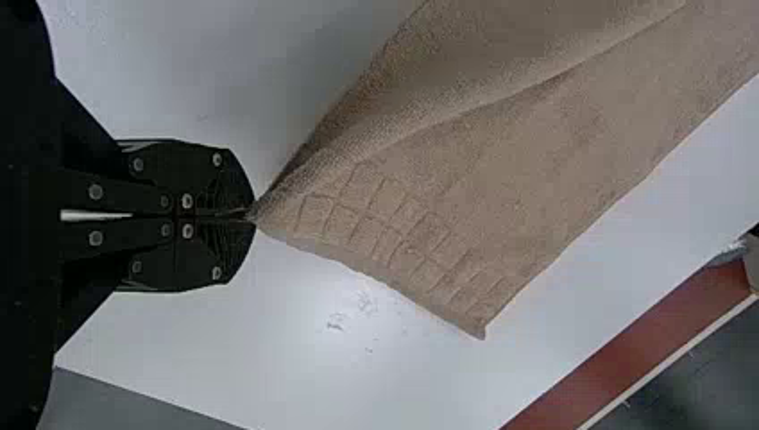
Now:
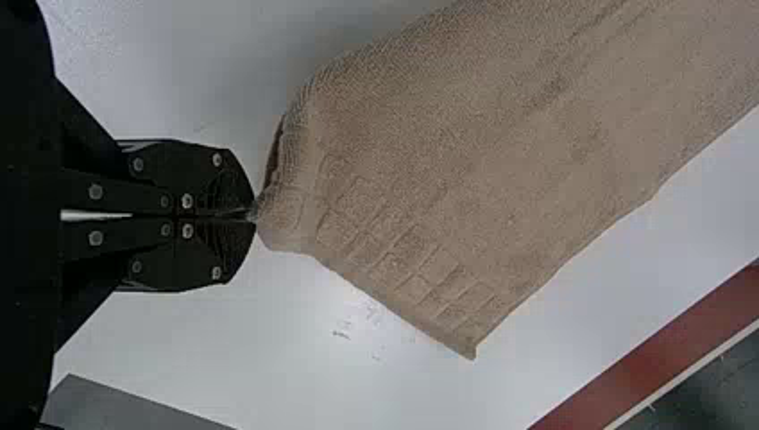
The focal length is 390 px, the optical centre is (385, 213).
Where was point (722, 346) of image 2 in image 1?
[690, 342]
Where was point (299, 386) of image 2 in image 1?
[292, 379]
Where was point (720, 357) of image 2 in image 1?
[688, 353]
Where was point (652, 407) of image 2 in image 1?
[627, 403]
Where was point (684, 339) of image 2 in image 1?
[656, 336]
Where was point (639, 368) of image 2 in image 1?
[614, 365]
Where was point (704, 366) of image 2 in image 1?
[673, 362]
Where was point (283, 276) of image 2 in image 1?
[280, 269]
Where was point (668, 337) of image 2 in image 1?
[641, 335]
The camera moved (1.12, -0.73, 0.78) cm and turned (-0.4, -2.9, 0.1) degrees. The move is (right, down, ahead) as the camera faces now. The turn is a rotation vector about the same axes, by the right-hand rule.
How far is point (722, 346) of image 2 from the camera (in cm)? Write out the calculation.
In image 1: (690, 342)
Lens distortion: small
With the camera's turn undone = (690, 342) rotated by (0.4, 2.9, -0.1) degrees = (723, 344)
Shift in y = 344 - 346 = -2 px, too small to triangulate
Depth ≈ 230.7 cm
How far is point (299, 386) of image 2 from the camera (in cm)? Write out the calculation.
In image 1: (292, 379)
Lens distortion: small
With the camera's turn undone = (292, 379) rotated by (0.4, 2.9, -0.1) degrees = (313, 374)
Shift in x = 313 - 299 = 14 px
Pixels from centre = 313 - 385 = -72 px
Depth = (focal length · move right - pixels from centre · move ahead) / shift = (390 · 1.12 - (-72) · 0.78) / 14 = (436.8 - (-56.16)) / 14 = 492.96 / 14 = 35.2 cm
